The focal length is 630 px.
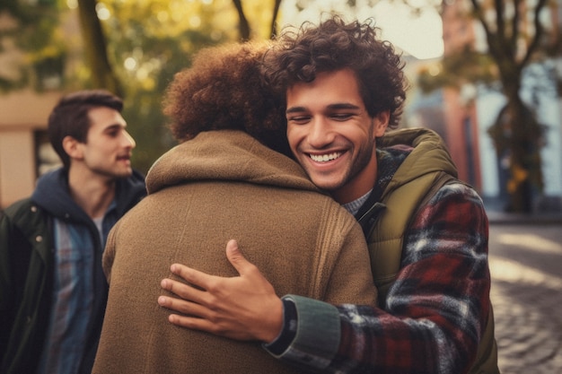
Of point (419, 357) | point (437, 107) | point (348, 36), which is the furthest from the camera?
point (437, 107)

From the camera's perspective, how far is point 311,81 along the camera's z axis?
7.58ft

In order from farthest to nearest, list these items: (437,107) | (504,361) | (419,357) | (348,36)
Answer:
(437,107), (504,361), (348,36), (419,357)

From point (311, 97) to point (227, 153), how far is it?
0.42 meters

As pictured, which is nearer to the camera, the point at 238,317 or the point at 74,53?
the point at 238,317

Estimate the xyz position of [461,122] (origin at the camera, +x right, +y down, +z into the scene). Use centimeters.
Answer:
(954, -341, 3309)

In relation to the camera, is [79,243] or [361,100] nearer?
[361,100]

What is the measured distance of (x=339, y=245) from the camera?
1906 millimetres

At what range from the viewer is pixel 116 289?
2.06m

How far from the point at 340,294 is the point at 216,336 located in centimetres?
40

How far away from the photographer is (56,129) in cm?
432

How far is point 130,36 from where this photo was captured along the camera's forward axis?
1745 centimetres

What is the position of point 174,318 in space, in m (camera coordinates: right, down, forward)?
(-0.32, 0.40, 1.92)

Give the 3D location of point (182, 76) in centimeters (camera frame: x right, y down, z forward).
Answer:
(-40, -45, 256)

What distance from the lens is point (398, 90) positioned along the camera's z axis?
2.65 meters

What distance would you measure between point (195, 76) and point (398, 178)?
2.84 feet

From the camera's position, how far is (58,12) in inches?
612

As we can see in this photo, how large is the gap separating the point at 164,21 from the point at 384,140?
1625 cm

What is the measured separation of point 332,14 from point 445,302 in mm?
1316

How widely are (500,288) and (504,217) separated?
11.0 metres

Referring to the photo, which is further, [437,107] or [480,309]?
[437,107]

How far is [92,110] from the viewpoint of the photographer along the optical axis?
429 cm

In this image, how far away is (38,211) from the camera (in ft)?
11.6
